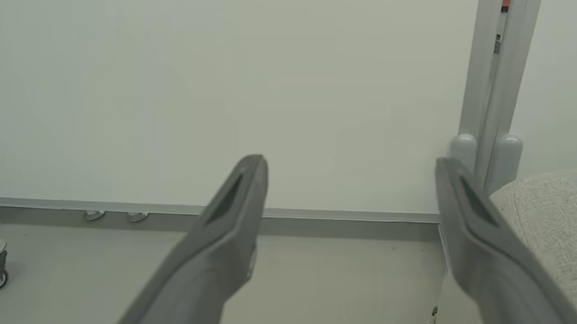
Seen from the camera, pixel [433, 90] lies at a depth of 22.4 in.
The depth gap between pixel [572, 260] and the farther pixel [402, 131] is 14.0 in.
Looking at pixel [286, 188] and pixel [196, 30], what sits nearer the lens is pixel [196, 30].
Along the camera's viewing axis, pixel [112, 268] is 29.2 in out.
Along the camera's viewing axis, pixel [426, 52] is 21.4 in out.
